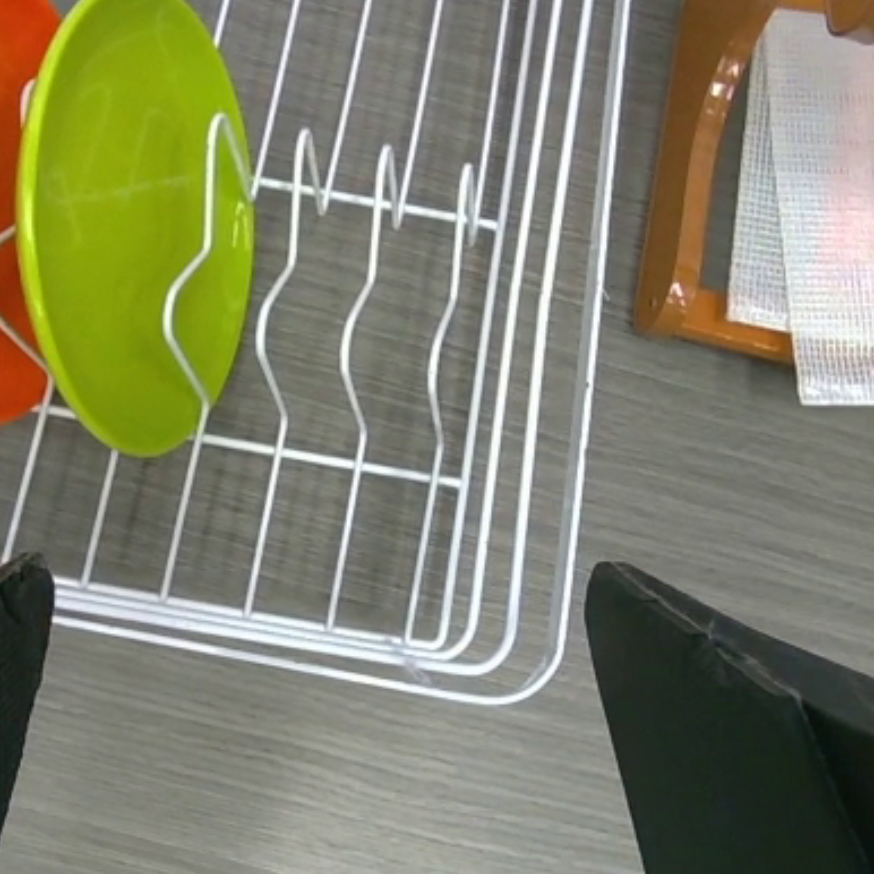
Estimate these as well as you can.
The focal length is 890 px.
Which vertical rule-of-thirds line is the lime green plate at column 132, row 87 nearer to: left or right?
left
Suppose the planner flips the frame vertically. Which side, right or left, holds the lime green plate at column 132, row 87?
left
